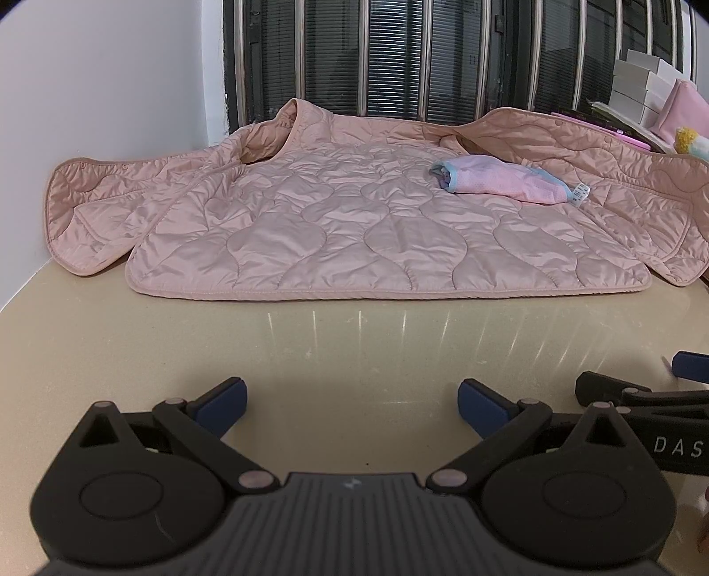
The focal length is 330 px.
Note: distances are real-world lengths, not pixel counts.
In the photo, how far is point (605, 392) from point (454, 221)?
0.23m

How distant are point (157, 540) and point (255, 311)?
0.17m

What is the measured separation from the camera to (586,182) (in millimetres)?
444

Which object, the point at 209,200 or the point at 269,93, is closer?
the point at 209,200

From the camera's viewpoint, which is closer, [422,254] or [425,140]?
[422,254]

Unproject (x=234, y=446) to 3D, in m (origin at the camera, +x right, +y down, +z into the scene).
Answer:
(-0.054, 0.065, 0.132)

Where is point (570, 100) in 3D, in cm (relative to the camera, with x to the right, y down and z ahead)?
(53.3, -50.0, 57.3)

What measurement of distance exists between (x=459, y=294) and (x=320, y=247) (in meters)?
0.11

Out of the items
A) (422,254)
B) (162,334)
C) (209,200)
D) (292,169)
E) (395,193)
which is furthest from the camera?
(292,169)

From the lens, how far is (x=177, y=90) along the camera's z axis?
52.4 cm

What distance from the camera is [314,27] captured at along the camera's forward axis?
51.6 centimetres

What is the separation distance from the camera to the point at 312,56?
0.56 meters

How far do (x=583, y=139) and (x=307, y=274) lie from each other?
0.55 m

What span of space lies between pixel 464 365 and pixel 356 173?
0.33 meters

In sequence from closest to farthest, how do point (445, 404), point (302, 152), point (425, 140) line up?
point (445, 404)
point (302, 152)
point (425, 140)

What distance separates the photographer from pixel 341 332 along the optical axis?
0.633 feet

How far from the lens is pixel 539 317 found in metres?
0.20

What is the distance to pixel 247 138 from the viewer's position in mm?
468

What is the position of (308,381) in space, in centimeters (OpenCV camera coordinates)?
(-2.3, 4.0, 16.3)

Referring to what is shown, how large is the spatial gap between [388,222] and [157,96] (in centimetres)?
54.9

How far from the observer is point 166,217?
278 mm

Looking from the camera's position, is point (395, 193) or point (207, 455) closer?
point (207, 455)

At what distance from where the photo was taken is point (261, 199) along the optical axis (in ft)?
1.09
